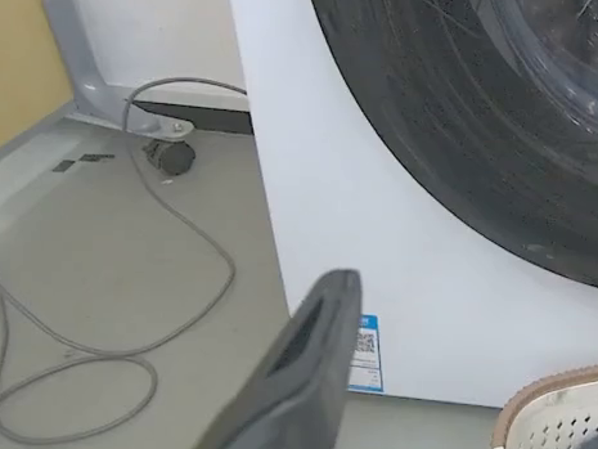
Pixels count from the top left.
Does the washing machine located at <453, 342> sit beyond the 0.3 m mark from the camera?
yes

depth of the spot at pixel <243, 332>
0.790 m

How far is the spot at pixel <21, 138> from me, looking through this camera?
1.070 m

Measure the straight-line distance from the washing machine located at <453, 342> to the spot at pixel <243, 332>.
0.306 m

Pick the farther one: the spot at pixel <391, 354> or the spot at pixel <548, 23>.
the spot at pixel <391, 354>

